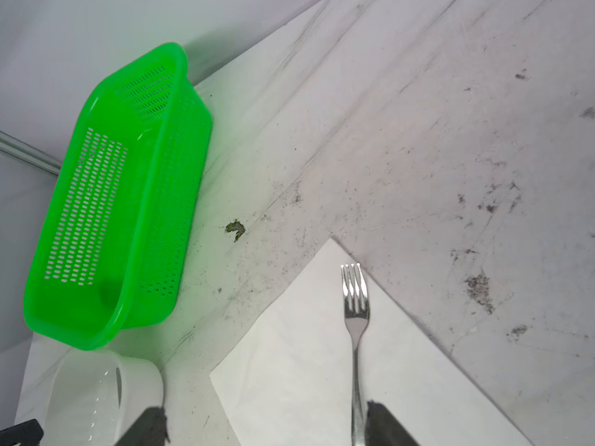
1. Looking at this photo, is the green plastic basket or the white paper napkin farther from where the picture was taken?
green plastic basket
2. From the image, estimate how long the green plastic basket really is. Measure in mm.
367
